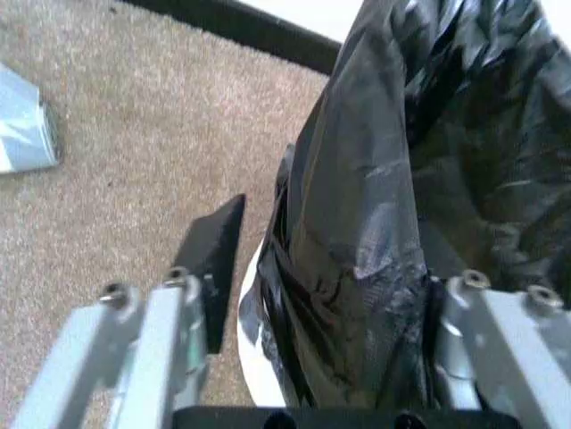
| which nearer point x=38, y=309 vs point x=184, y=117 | Point x=38, y=309. |
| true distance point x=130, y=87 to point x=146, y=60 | 4 cm. |
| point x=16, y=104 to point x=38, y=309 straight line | 14 cm. |
